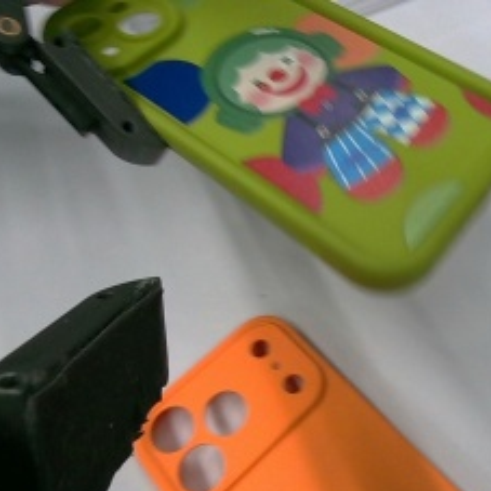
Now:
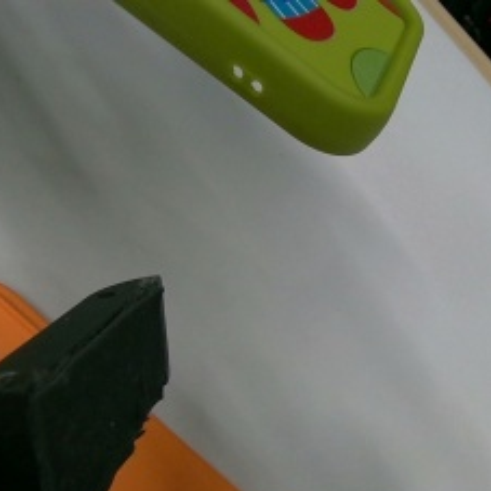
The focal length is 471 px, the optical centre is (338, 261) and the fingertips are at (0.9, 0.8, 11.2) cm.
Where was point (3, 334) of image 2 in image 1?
[284, 352]
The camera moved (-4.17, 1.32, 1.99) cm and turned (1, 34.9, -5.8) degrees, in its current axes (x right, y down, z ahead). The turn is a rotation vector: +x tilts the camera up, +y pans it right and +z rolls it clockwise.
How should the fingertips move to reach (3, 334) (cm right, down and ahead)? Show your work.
In image 1: (284, 352)
Lens distortion: small
Without the rotation = (284, 352) rotated by (-1, -34.9, 5.8) degrees = (-93, 367)
Shift in x = -93 - 3 = -96 px
Pixels from centre = -93 - 338 = -431 px
Depth = (focal length × move right - pixels from centre × move ahead) / shift = (471 × (-4.17) - (-431) × 1.99) / (-96) = (-1964.07 - (-857.69)) / (-96) = -1106.38 / (-96) = 11.5 cm
Right of the camera = (x - centre x) × depth / focal length = (3 - 338) × 11.5 / 471 = -8.2 cm
Down from the camera = (y - centre y) × depth / focal length = (334 - 261) × 11.5 / 471 = 1.8 cm
Offset = (right, down, depth) - fingertips = (-8.2, 1.8, 11.5) - (0.9, 0.8, 11.2) = (-9.1, 1.0, 0.3) cm
Is that point where the fingertips would close? no
